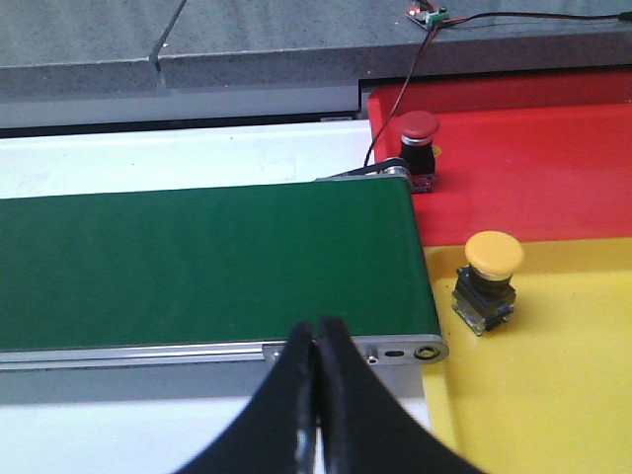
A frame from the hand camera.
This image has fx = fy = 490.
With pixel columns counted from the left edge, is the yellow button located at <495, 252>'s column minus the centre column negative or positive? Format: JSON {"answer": "positive"}
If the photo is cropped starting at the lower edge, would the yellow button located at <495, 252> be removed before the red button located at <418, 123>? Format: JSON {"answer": "yes"}
